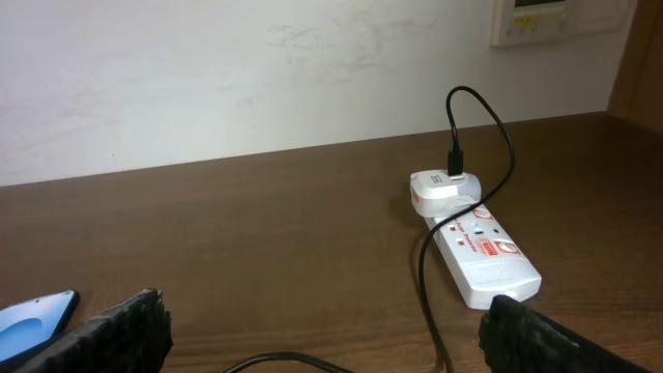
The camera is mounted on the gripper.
Is the phone seen at x=35, y=319 on the gripper's right or left side?

From what I can see, left.

find the forward offset of the phone seen at x=35, y=319 from the fingertips along the tool axis

It's 6.4 inches.

